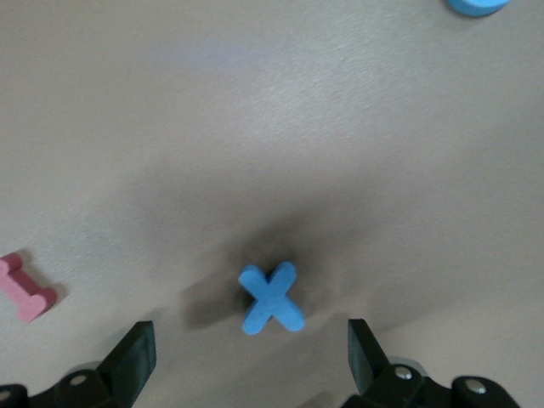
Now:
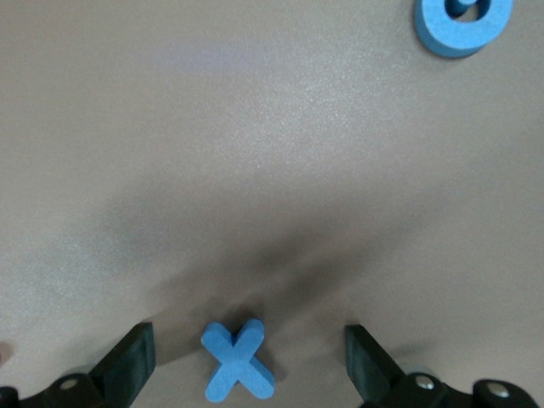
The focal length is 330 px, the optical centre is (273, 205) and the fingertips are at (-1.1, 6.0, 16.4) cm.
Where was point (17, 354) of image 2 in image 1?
[58, 305]
